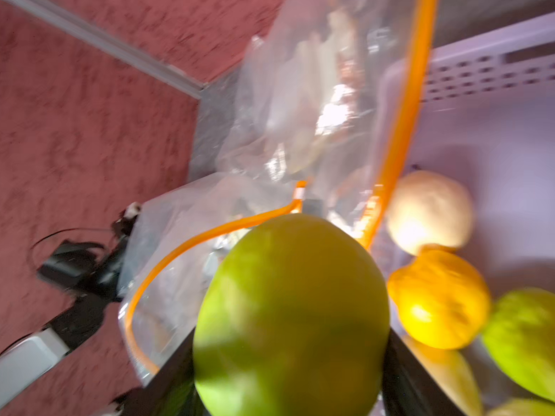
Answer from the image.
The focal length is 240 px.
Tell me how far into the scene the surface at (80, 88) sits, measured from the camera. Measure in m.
0.634 m

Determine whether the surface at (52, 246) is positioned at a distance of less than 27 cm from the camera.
no

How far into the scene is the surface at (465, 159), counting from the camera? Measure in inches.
9.5 in

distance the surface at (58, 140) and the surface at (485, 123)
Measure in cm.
84.2 cm

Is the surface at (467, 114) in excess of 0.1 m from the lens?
yes

